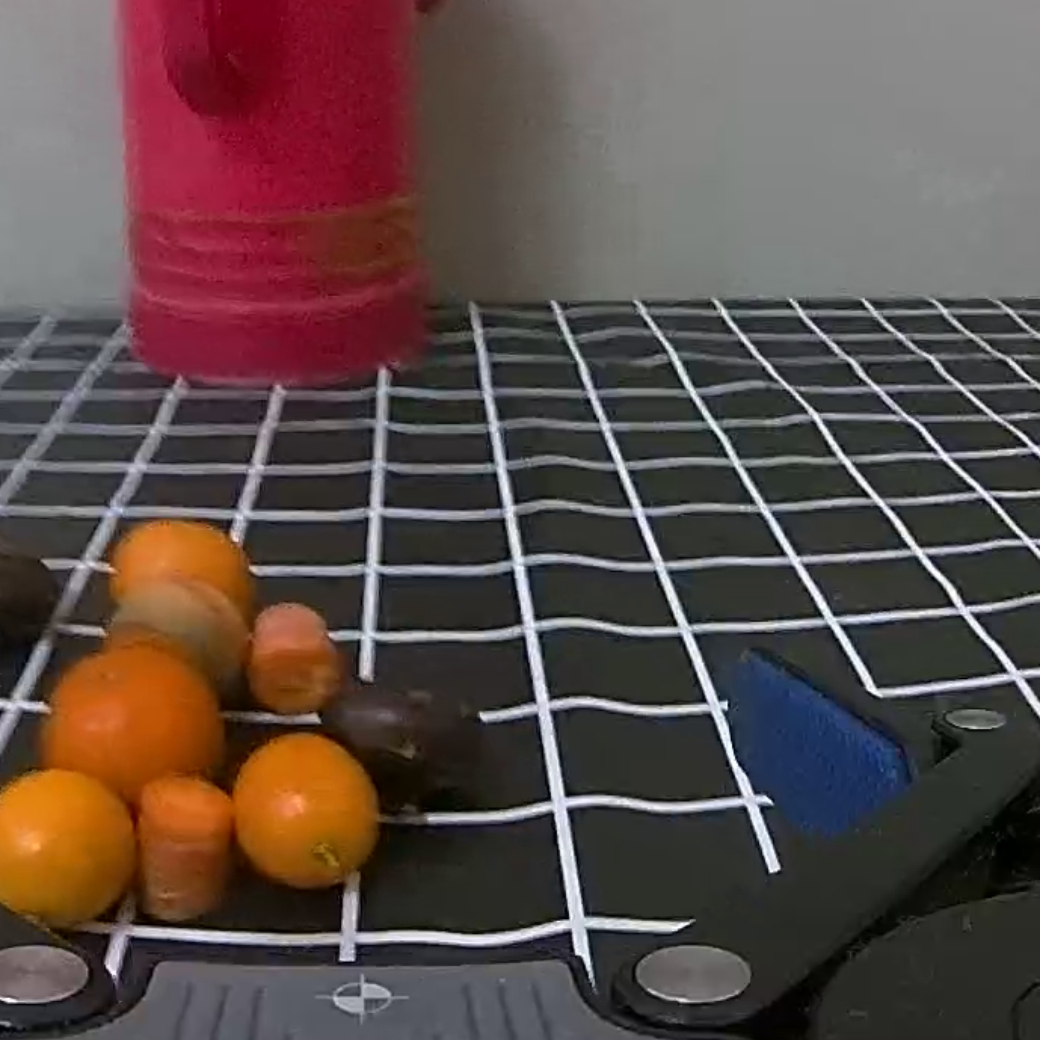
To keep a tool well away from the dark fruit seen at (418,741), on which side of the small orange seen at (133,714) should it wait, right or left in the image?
Left.
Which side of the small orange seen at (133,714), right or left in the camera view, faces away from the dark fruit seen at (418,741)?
Left.
